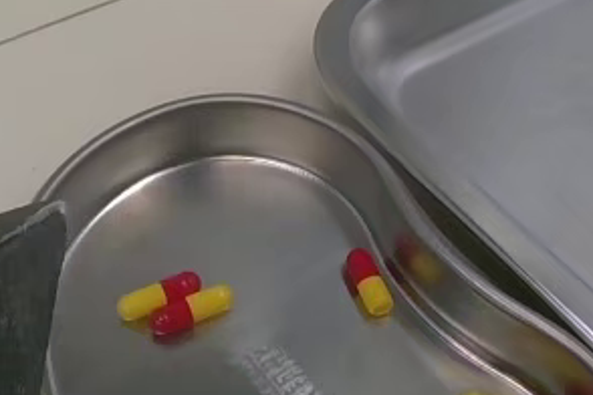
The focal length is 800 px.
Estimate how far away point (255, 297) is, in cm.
21.4
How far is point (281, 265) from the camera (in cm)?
22.0
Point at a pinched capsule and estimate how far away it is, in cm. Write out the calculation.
Pixel: (146, 301)
Edge pixels: (119, 313), (197, 276)
Size in the image = √((197 − 119)² + (313 − 276)²) = 86 px
Real size ≈ 2.2 cm
Depth = focal length × real size ÷ size in the image = 800 × 2.2 ÷ 86 = 20.5 cm
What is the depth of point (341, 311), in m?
0.21
